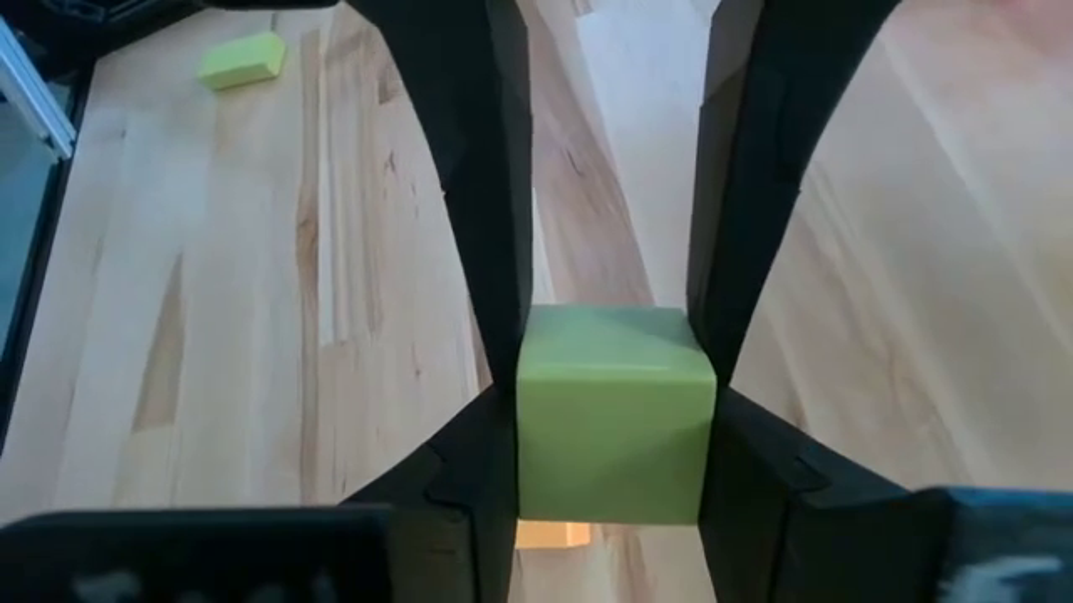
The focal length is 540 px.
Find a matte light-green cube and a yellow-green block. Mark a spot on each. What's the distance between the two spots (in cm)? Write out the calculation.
Matte light-green cube: at (616, 376), depth: about 8.4 cm
Yellow-green block: at (243, 61), depth: about 37.8 cm
Offset across the image: about 28.9 cm
Depth offset = 37.8 - 8.4 = 29.4 cm
Distance = sqrt(offset across the image^2 + depth offset^2) = sqrt(28.9^2 + 29.4^2) = 41.2 cm
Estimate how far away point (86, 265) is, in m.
0.368
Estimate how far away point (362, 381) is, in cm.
27.0
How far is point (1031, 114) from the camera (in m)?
0.222
